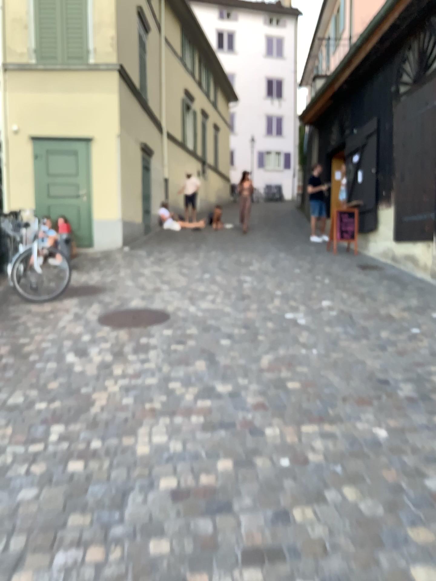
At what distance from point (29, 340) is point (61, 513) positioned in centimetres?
256

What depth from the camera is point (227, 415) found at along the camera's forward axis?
2943 mm

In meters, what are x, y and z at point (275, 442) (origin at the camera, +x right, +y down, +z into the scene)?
(0.31, 0.85, 2.62)

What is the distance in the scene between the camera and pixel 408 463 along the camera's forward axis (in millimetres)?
2439

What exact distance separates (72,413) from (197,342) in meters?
1.59

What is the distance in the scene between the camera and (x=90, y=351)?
4102 mm

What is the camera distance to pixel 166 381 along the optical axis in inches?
137

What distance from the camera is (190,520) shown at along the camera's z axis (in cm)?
201

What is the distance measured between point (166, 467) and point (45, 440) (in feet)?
2.42

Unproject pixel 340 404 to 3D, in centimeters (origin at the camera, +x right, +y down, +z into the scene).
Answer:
(78, 76, 312)

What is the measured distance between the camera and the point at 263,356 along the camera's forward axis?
4023mm

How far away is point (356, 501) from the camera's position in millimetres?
2137

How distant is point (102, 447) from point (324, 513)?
118 cm

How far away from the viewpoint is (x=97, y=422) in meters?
2.86

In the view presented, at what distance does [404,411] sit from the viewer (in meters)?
3.02

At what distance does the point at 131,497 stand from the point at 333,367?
2.07 metres

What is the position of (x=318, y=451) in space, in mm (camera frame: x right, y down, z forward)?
(521, 866, 2539)
